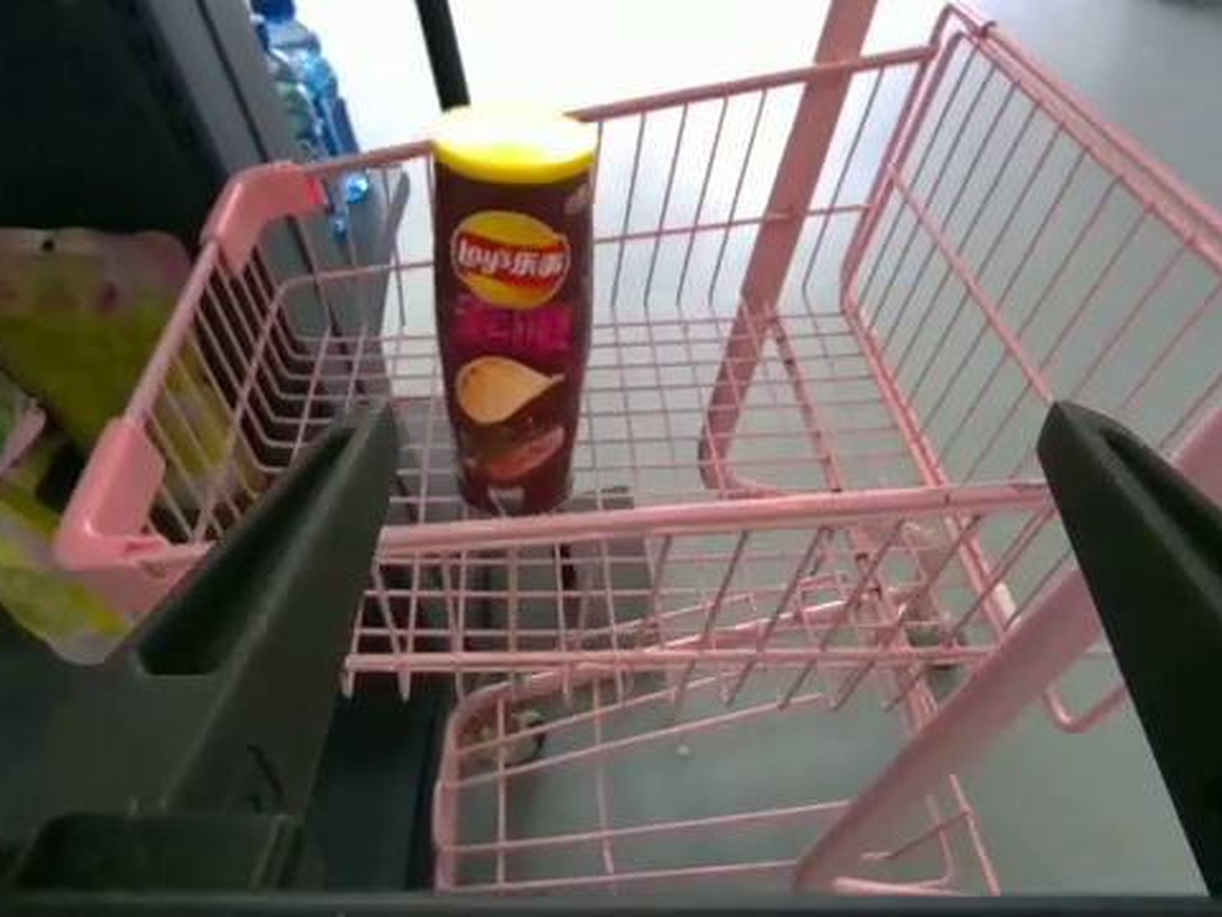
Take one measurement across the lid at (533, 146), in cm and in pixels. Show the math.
Physical size ≈ 6.3 cm
Endpoints: (431, 141), (593, 149)
Size in the image = sqrt((593 - 431)^2 + (149 - 141)^2) = 162 px
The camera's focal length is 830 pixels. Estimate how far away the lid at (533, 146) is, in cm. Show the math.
Depth = focal length * physical size / size in the image = 830 * 6.3 / 162 = 32.3 cm
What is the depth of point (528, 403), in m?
0.394
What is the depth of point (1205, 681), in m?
0.084
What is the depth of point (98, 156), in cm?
44.2
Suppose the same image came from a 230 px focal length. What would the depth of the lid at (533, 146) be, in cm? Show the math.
Depth = focal length * physical size / size in the image = 230 * 6.3 / 162 = 8.9 cm
